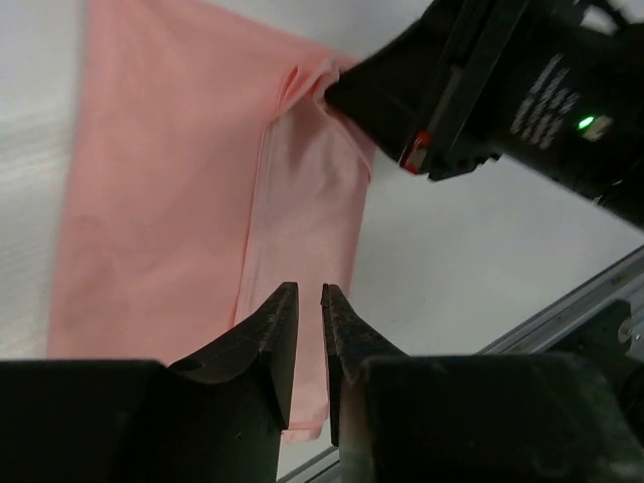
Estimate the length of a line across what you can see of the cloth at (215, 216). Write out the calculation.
True size ≈ 17.7 cm
Opposite edges: (67, 198), (357, 235)
Apparent size = √((357 - 67)² + (235 - 198)²) = 292 px
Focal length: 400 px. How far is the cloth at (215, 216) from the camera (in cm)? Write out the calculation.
Depth = focal length · true size / apparent size = 400 · 17.7 / 292 = 24.2 cm
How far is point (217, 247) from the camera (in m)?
0.240
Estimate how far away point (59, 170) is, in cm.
19.8
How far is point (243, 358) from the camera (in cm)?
7.9
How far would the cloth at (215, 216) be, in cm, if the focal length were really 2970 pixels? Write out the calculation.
Depth = focal length · true size / apparent size = 2970 · 17.7 / 292 = 180.0 cm
